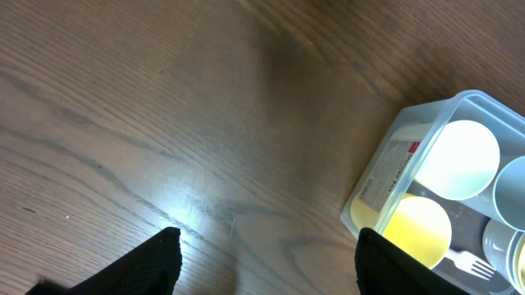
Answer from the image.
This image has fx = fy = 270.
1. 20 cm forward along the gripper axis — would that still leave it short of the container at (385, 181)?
no
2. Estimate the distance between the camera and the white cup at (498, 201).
26.0 cm
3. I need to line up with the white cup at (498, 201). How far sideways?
23.1 cm to the right
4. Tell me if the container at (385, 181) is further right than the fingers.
yes
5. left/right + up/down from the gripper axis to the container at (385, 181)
12.1 cm to the right; 7.4 cm down
